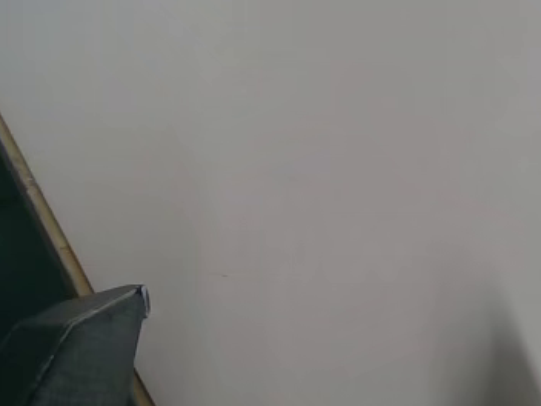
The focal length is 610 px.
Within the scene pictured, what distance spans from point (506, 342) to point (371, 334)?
0.027 meters

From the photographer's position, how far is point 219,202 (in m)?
0.129

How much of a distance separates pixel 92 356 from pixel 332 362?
45mm

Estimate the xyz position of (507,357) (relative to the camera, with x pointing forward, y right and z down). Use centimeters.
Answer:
(10.9, 4.5, 2.9)

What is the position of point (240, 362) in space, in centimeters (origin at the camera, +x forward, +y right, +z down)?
(10.5, -0.5, 2.8)

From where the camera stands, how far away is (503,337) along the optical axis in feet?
0.367

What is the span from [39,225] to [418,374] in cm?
7.9

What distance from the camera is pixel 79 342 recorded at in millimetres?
75

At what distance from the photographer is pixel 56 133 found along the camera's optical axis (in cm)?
14.0

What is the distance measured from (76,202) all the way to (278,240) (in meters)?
0.042

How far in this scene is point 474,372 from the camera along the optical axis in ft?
0.351

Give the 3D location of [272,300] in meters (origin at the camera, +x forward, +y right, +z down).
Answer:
(0.114, 0.001, 0.019)

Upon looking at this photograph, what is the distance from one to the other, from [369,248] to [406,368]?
27 mm

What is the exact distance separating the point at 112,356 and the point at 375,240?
61 mm

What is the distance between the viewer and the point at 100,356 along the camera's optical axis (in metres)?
0.080

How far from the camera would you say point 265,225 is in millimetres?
126

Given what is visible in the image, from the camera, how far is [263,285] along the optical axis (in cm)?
11.6

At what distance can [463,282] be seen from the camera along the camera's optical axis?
0.119 metres
